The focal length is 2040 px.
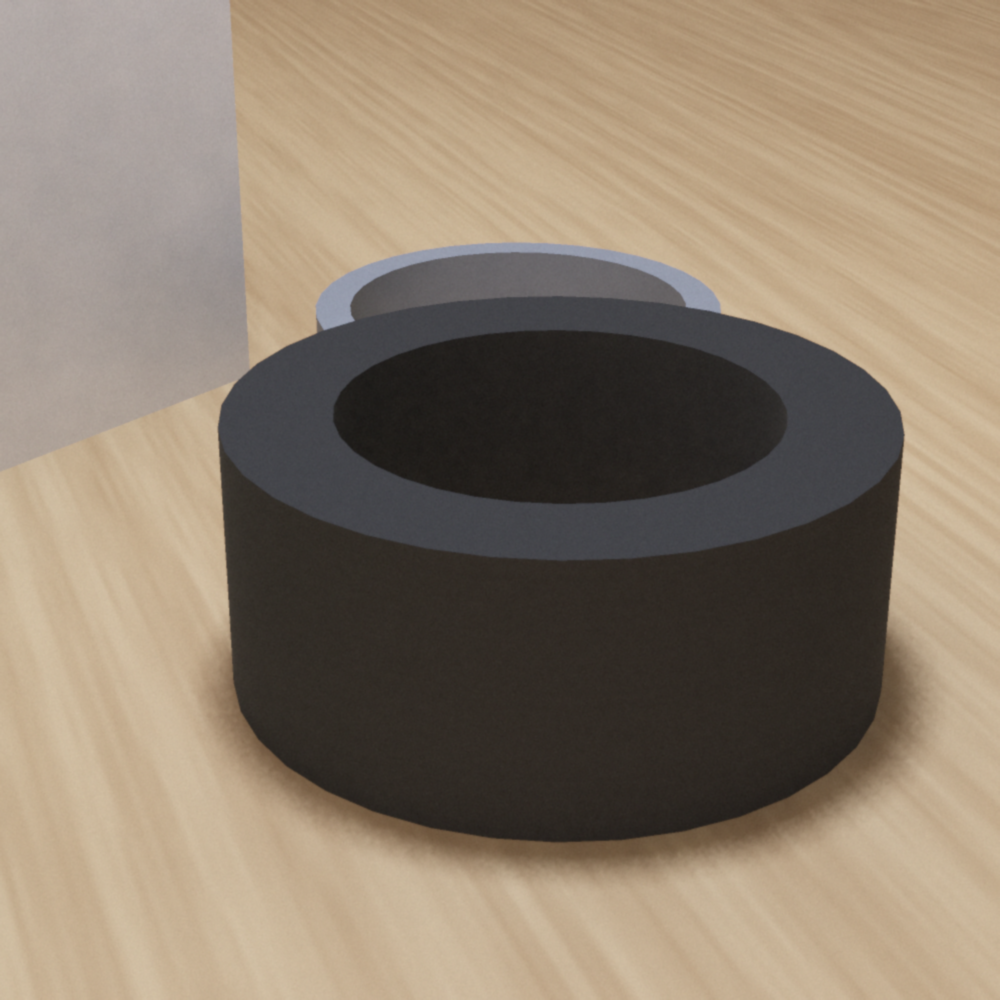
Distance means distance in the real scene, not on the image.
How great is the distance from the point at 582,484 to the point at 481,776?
0.311 feet

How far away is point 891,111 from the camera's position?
0.717 meters

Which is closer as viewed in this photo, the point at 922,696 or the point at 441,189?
the point at 922,696

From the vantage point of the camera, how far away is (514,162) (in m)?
0.657

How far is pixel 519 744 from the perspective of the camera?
11.94 inches

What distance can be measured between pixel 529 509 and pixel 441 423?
0.246ft

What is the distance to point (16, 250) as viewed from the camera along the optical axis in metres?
0.422

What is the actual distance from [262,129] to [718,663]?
17.12 inches

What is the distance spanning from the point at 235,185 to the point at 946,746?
0.716ft

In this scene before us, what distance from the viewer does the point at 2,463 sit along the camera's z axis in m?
0.435

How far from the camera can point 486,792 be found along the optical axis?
30.8 centimetres

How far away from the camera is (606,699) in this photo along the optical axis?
0.300 m

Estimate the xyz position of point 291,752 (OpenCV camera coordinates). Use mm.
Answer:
(-33, 41, 327)

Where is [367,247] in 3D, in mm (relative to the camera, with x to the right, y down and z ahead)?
(-37, -71, 576)

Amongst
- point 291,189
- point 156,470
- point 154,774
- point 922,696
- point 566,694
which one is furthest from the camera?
point 291,189

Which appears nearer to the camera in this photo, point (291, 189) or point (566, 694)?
point (566, 694)

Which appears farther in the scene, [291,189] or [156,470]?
[291,189]

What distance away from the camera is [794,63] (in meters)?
0.785

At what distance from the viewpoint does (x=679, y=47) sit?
0.810m

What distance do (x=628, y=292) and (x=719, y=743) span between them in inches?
7.83

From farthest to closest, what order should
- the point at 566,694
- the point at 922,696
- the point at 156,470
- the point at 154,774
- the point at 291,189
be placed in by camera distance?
1. the point at 291,189
2. the point at 156,470
3. the point at 922,696
4. the point at 154,774
5. the point at 566,694

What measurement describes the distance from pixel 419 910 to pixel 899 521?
0.160 m

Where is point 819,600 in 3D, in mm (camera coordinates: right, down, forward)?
(49, 15, 310)
